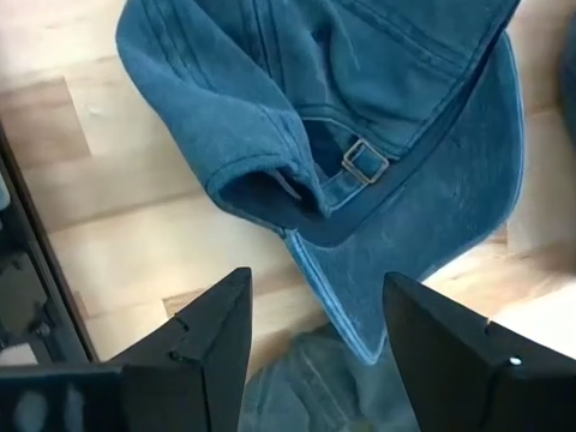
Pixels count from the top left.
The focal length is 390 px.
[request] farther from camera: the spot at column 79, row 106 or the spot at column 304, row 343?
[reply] The spot at column 304, row 343 is farther.
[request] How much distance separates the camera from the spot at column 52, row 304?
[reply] It's about 7.5 inches away.
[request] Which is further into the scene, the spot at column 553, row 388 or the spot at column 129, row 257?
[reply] The spot at column 129, row 257, I'd say.
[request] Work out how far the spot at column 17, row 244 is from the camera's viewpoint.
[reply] It's about 7.0 inches away.
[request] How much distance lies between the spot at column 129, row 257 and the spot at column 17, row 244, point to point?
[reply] Estimated: 2.1 inches.
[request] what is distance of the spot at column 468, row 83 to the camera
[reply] Roughly 7.7 inches from the viewpoint.
